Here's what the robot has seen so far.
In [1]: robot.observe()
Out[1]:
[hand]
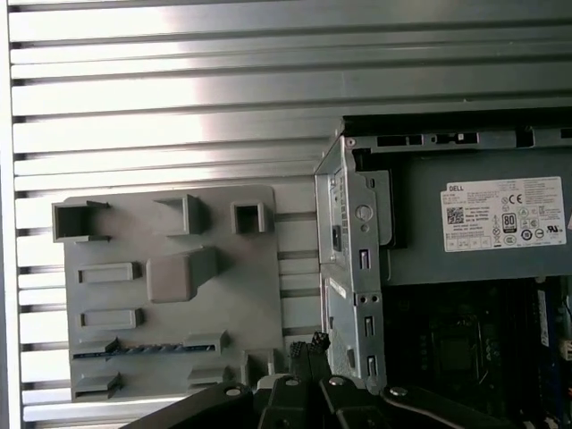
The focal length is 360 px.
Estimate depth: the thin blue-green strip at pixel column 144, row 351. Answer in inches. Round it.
14
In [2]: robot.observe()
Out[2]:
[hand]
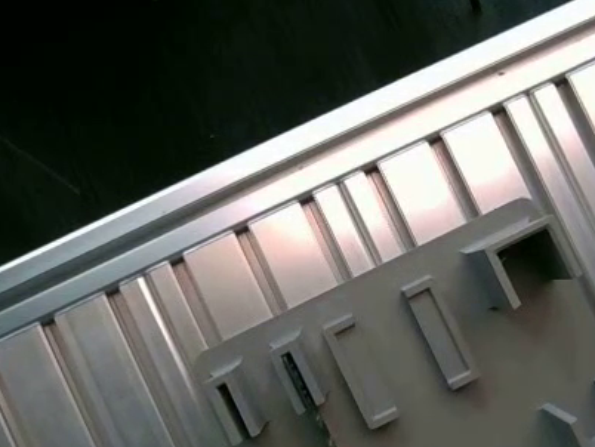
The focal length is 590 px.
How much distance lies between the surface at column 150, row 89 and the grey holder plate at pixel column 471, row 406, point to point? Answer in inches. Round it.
41
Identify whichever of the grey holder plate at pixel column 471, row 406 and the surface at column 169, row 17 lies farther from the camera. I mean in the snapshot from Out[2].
surface at column 169, row 17
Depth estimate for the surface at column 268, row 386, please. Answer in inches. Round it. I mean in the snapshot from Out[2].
12
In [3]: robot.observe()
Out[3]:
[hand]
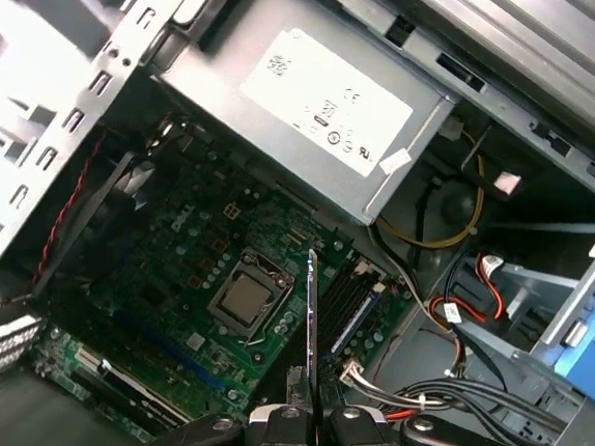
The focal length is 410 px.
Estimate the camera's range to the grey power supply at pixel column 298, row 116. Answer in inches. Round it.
8
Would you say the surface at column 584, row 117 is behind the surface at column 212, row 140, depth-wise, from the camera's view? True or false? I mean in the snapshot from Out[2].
false
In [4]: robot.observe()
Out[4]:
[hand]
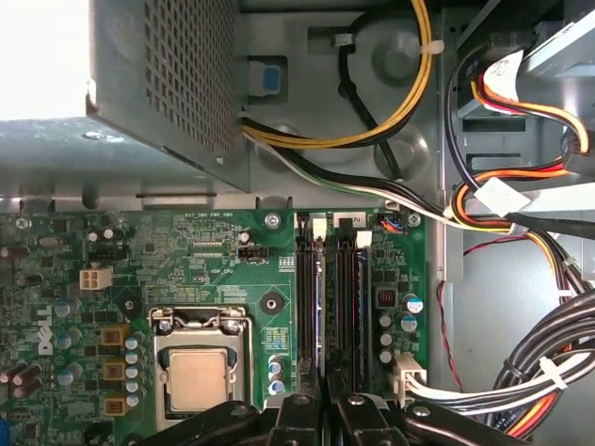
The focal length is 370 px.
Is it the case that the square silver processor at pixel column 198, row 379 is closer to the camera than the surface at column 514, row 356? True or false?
false
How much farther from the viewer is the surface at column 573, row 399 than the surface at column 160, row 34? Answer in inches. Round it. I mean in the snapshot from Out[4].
5
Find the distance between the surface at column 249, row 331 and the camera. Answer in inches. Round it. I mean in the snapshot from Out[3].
14
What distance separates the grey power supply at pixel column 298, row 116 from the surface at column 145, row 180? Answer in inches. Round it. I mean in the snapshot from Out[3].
5
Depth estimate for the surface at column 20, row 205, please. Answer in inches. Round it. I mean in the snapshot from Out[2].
47
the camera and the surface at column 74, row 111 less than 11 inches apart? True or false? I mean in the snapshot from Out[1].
false
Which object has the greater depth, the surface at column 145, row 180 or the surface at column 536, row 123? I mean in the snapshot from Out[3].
surface at column 145, row 180
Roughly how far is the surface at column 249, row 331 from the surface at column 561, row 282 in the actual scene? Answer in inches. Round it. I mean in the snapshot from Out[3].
9
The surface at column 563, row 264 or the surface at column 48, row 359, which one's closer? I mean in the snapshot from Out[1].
surface at column 563, row 264
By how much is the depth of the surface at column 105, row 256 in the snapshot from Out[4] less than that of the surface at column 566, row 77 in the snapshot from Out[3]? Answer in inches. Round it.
7
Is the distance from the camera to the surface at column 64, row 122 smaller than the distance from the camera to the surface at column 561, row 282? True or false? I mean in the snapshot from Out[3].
true
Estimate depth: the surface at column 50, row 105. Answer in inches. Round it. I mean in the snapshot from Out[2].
48
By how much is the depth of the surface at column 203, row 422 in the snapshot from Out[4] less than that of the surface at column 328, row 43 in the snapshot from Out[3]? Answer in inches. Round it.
5
